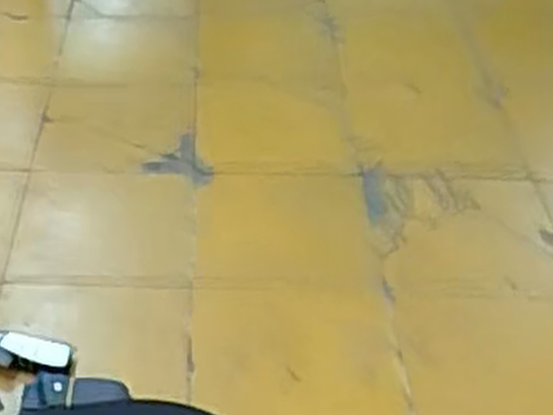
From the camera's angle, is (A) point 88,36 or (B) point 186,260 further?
(A) point 88,36

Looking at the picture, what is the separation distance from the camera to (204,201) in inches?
42.43

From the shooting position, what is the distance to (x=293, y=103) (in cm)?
119.4

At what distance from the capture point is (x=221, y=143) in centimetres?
112.9

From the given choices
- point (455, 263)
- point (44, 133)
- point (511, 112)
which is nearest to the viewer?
point (455, 263)

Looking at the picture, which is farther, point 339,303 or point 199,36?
point 199,36

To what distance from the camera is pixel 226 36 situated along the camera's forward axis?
1.270 meters

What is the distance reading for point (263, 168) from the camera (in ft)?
3.658

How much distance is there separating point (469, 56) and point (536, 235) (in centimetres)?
32.8

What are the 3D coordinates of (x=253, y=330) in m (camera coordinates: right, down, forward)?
(-0.024, 0.121, 0.967)

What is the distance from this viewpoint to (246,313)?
98.0 cm

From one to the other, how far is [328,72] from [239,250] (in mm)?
306

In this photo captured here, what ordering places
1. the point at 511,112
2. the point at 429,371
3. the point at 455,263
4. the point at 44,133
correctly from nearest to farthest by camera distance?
the point at 429,371 → the point at 455,263 → the point at 44,133 → the point at 511,112

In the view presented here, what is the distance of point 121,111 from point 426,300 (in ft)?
1.457

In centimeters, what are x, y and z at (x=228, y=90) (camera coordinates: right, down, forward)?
(-5.9, -14.4, 119.1)

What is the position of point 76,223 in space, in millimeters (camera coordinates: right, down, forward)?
(-223, 18, 1063)

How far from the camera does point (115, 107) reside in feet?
3.908

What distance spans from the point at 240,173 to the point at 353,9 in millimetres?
434

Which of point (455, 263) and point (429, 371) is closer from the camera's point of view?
point (429, 371)

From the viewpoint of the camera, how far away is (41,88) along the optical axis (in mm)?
1188

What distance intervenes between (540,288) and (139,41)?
631mm

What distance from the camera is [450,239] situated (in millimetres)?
1060

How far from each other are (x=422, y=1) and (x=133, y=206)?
1.816 feet
